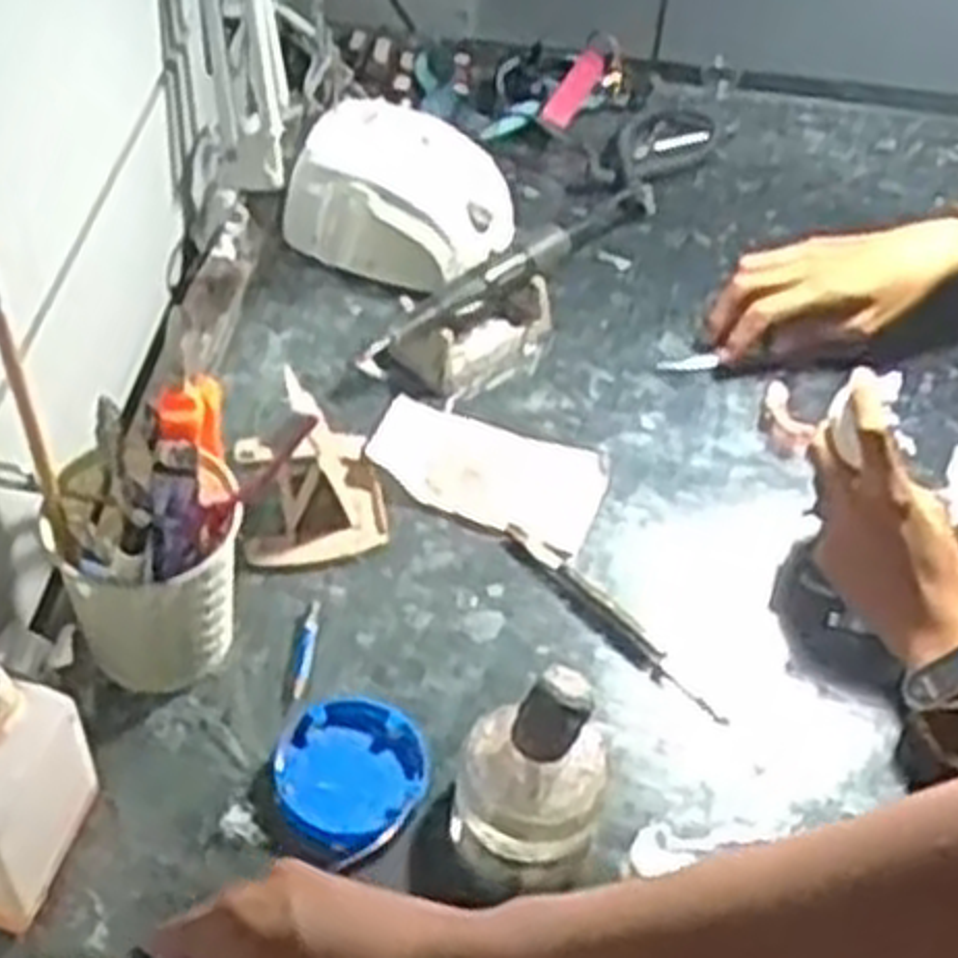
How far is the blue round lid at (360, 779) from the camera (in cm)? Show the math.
Edges: (344, 697), (344, 862)
Actual size parallel to the image plane ≈ 8.7 cm
Size in the image = 862 - 697 = 165 px
Focal length ≈ 1530 px
Depth = focal length × actual size / size in the image = 1530 × 8.7 / 165 = 80.7 cm
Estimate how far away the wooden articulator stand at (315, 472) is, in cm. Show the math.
Edges: (290, 365), (290, 570)
Actual size parallel to the image plane ≈ 12.4 cm
Size in the image = 570 - 365 = 205 px
Depth = focal length × actual size / size in the image = 1530 × 12.4 / 205 = 92.5 cm
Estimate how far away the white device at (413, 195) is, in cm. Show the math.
Edges: (294, 162), (514, 236)
Actual size parallel to the image plane ≈ 16.1 cm
Size in the image = √((514 - 294)² + (236 - 162)²) = 232 px
Depth = focal length × actual size / size in the image = 1530 × 16.1 / 232 = 106.2 cm
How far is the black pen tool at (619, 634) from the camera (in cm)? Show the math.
Edges: (507, 528), (728, 723)
Actual size parallel to the image plane ≈ 16.9 cm
Size in the image = √((728 - 507)² + (723 - 528)²) = 295 px
Depth = focal length × actual size / size in the image = 1530 × 16.9 / 295 = 87.7 cm
